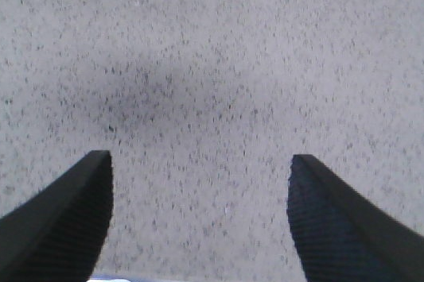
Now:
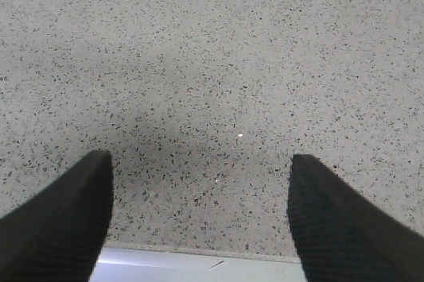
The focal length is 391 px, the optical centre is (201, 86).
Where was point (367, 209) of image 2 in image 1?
on the gripper
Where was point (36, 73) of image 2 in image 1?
[43, 94]
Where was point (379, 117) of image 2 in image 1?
[391, 144]
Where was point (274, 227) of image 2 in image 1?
[280, 258]
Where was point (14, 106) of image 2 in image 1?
[22, 131]
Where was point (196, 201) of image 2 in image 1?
[204, 231]
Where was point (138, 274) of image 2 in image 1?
out of view
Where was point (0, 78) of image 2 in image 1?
[6, 99]
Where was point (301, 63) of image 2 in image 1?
[314, 84]
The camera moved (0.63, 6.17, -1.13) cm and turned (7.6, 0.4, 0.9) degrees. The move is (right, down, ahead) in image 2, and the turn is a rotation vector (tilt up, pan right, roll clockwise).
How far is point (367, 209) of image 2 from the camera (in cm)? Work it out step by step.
Match in image 1: it moves with the camera, so can't triangulate
Depth by eye ≈ 8.4 cm
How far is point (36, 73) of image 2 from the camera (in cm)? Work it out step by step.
Match in image 1: (43, 94)
Lens distortion: small
Corrected for the turn = (43, 94) rotated by (-7.6, -0.4, -0.9) degrees = (38, 149)
Shift in y = 149 - 73 = 76 px
Pixels from centre = 149 - 86 = 63 px
Depth = (focal length · move down - pixels from centre · move ahead) / shift = (391 · 6.17 - 63 · (-1.13)) / 76 = (2412.47 - (-71.19)) / 76 = 2483.66 / 76 = 32.7 cm
